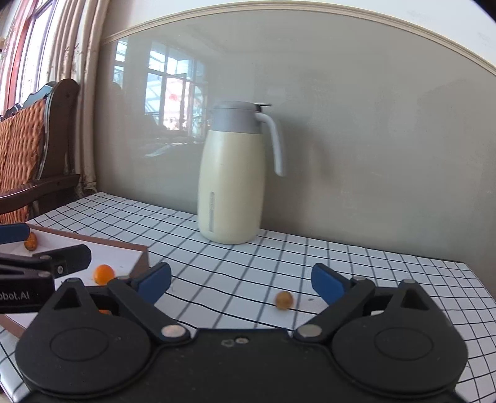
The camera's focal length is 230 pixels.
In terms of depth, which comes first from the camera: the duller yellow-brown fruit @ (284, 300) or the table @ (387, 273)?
the duller yellow-brown fruit
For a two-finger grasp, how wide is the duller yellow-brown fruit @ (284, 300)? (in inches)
1.0in
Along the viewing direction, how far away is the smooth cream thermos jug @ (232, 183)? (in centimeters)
41.3cm
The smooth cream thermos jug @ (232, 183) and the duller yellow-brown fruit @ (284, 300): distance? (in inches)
8.7in
